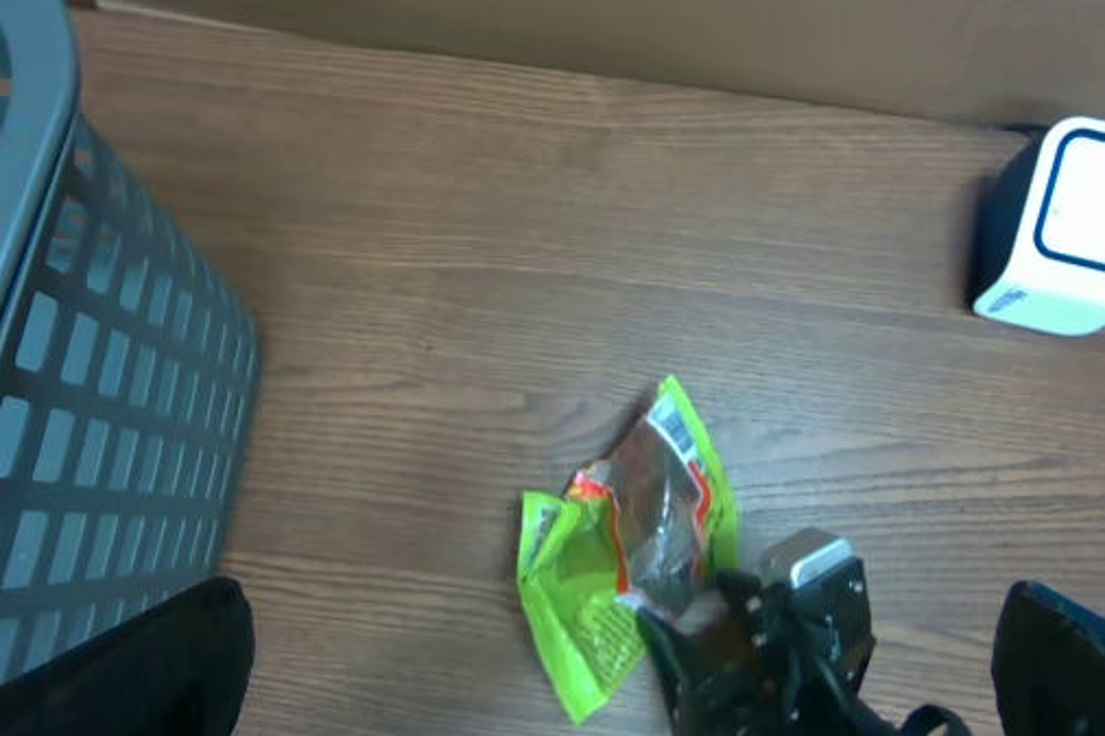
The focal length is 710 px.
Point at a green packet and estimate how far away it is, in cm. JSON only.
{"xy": [627, 542], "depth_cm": 41.5}
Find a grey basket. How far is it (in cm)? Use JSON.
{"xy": [84, 337], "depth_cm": 27.4}
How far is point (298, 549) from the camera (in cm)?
45.1
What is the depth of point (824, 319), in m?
0.507
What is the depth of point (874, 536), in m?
0.471
